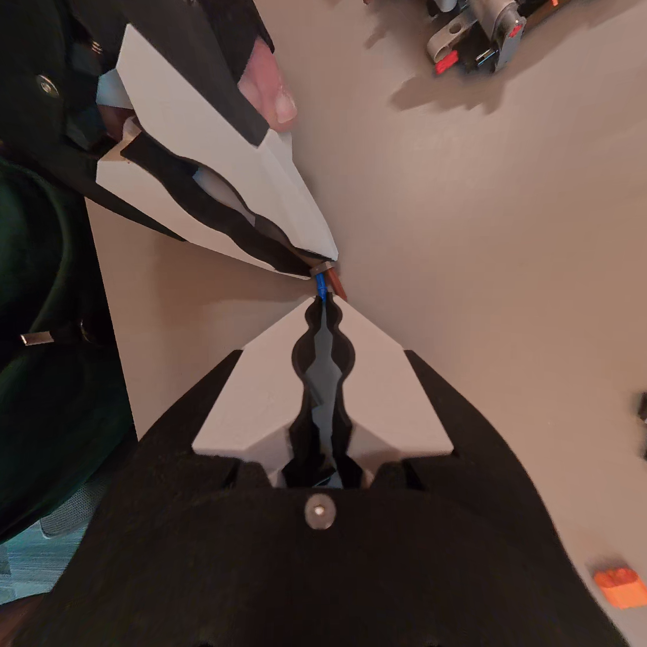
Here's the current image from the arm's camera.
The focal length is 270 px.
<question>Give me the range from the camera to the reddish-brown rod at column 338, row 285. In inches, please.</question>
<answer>5.9 in</answer>
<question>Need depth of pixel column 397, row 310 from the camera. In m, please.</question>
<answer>0.143 m</answer>
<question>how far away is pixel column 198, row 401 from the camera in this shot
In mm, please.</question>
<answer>75 mm</answer>
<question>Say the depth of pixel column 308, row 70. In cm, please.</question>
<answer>15.7 cm</answer>
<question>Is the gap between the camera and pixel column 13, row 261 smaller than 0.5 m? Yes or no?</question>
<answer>yes</answer>
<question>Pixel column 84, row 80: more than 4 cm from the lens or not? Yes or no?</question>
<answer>yes</answer>
